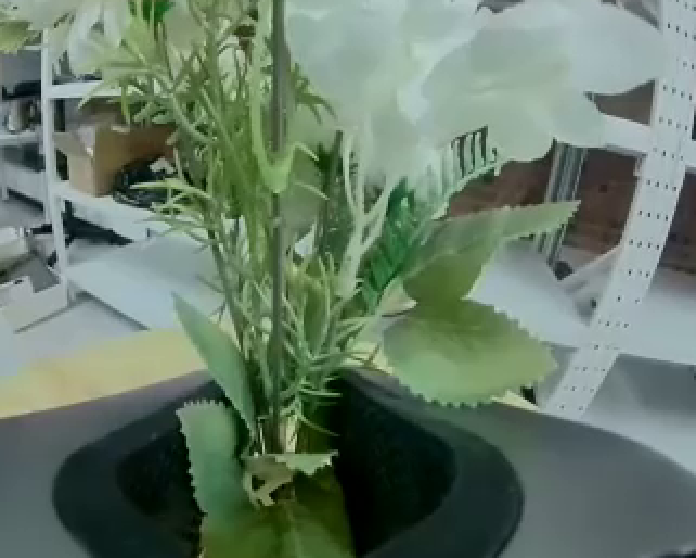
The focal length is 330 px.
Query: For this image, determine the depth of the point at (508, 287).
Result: 0.87 m
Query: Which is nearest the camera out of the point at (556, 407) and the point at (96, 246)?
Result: the point at (556, 407)
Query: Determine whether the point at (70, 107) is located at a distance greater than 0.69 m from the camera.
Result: yes
